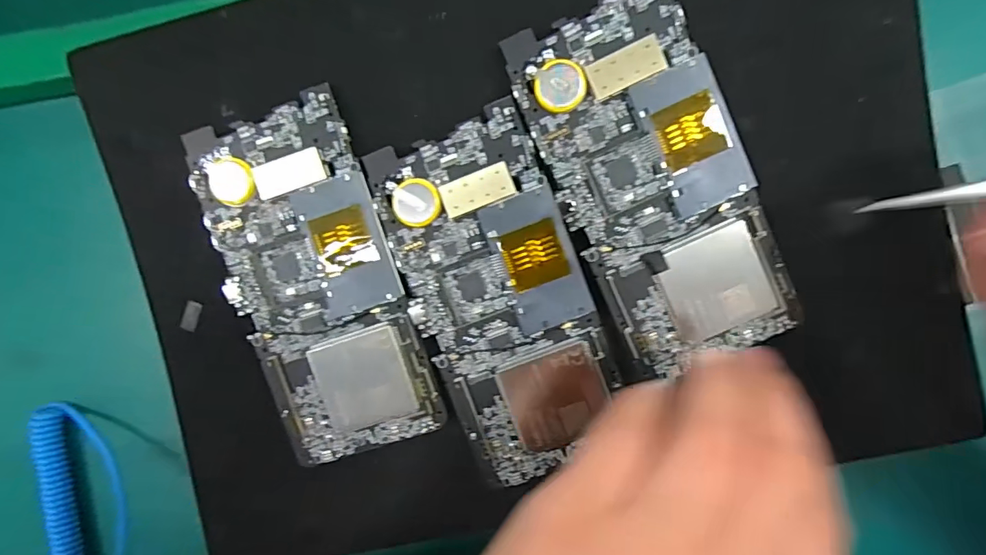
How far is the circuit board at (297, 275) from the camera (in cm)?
20.8
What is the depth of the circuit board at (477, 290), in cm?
20.5
